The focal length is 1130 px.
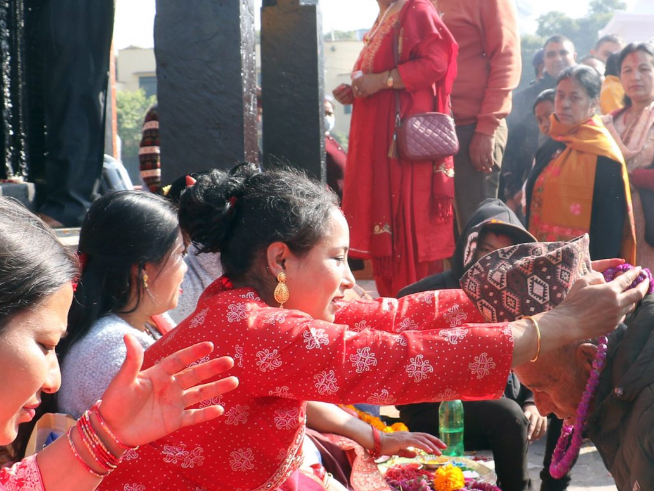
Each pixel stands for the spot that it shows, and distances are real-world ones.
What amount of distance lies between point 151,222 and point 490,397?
62.7 inches

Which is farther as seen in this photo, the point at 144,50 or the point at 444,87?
the point at 144,50

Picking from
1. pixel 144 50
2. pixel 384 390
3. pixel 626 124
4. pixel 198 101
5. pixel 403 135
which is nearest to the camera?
pixel 384 390

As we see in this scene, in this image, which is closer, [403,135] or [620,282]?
[620,282]

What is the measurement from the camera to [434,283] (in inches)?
198

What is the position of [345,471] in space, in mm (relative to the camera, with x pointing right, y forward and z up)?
(64, 3942, -793)

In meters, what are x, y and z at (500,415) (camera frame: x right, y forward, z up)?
(0.71, 4.56, -0.70)

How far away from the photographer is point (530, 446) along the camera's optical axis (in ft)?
21.2

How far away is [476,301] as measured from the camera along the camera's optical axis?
305cm

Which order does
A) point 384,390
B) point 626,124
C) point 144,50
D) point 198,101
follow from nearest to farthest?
point 384,390 → point 198,101 → point 626,124 → point 144,50

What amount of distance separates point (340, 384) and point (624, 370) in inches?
26.9

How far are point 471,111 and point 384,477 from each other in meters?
3.21

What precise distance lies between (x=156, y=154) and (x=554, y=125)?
2.85m

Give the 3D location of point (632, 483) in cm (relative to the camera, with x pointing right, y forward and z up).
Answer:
(75, 267, -58)

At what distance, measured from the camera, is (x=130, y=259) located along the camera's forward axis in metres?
3.74

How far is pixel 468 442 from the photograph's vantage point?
469 centimetres

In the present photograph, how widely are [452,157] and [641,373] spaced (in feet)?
12.0

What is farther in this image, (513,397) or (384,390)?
(513,397)

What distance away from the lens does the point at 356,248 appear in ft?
20.1

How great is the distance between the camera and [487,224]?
178 inches

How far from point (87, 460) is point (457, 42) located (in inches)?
194

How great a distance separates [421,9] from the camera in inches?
235

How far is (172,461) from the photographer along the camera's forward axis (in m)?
2.56
